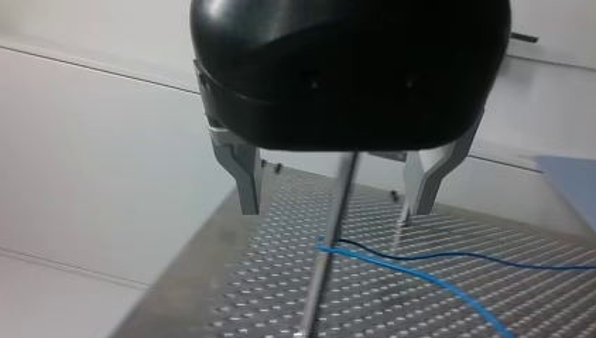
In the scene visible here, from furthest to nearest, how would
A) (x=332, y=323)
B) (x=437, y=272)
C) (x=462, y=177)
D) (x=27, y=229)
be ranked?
(x=27, y=229)
(x=462, y=177)
(x=437, y=272)
(x=332, y=323)

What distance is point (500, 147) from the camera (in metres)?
1.322

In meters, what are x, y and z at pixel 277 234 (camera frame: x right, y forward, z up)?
(-0.024, 0.500, -0.076)

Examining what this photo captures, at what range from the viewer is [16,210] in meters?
1.413

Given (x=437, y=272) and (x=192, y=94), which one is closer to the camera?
(x=437, y=272)

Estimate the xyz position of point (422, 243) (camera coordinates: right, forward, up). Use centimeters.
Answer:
(16.7, 56.8, -10.0)

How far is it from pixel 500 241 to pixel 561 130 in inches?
36.57

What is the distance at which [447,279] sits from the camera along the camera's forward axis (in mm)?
483

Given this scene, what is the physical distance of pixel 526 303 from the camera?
46.7 cm

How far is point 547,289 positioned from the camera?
51.5cm

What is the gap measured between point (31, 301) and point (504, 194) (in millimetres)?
1410

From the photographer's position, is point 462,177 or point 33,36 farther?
point 33,36

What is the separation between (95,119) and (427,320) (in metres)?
1.185

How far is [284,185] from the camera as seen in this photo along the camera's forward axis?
68.0cm

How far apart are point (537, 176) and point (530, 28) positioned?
469mm

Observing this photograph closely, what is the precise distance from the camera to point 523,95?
4.468ft

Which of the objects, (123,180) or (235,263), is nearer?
(235,263)

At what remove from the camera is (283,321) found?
344mm

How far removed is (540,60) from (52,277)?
5.555ft

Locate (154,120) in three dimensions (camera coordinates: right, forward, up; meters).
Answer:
(-0.419, 1.267, 0.140)

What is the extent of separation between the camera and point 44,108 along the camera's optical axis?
1302mm

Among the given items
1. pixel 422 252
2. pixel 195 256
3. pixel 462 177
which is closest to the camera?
pixel 195 256

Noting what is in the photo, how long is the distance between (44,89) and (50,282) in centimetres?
60.4
